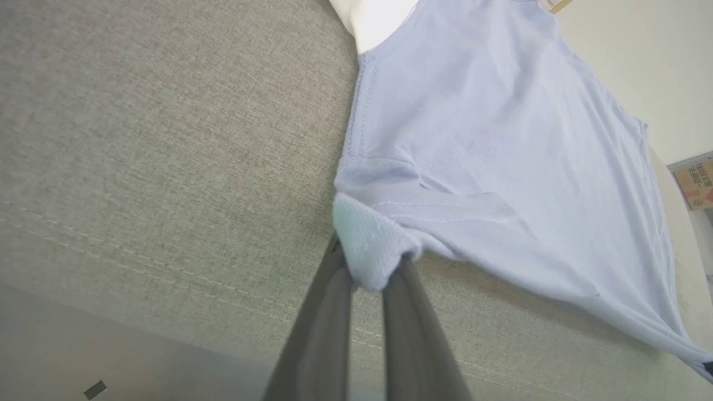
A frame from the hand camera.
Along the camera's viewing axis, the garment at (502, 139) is 209mm out.
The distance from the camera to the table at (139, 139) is 118mm.
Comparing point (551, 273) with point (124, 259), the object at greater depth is point (551, 273).
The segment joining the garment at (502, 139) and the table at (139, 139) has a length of 229mm.
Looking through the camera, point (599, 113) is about 306mm away.
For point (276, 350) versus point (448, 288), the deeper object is point (448, 288).
